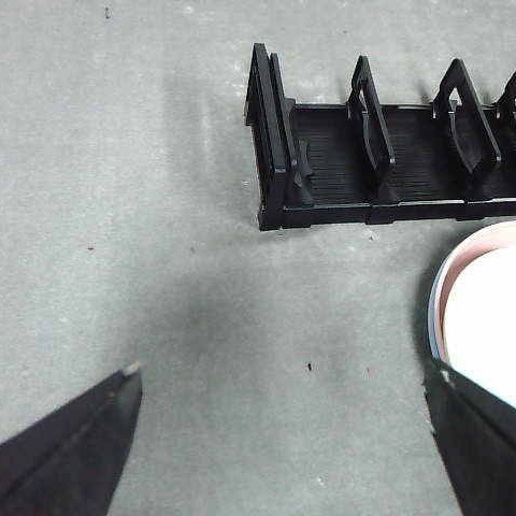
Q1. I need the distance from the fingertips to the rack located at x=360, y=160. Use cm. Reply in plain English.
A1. That's about 32.9 centimeters.

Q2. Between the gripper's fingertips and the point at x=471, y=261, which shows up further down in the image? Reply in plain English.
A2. The gripper's fingertips are further down in the image.

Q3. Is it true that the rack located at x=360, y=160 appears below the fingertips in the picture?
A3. No.

